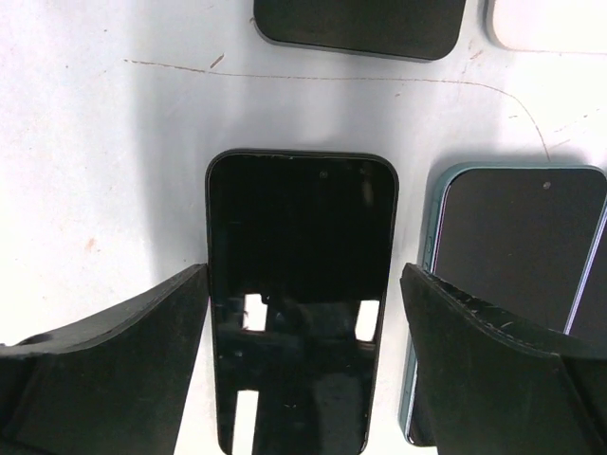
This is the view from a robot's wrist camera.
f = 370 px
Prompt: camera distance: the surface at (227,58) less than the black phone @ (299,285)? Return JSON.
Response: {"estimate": true}

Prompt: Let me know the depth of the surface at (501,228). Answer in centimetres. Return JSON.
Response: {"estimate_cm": 15.1}

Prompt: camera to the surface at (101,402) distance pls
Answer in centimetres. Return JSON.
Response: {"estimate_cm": 7.4}

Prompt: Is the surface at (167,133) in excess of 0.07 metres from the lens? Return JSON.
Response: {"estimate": true}

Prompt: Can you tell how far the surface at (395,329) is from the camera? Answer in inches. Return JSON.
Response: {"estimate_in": 6.7}

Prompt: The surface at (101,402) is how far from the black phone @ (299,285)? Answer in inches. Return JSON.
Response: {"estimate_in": 3.5}

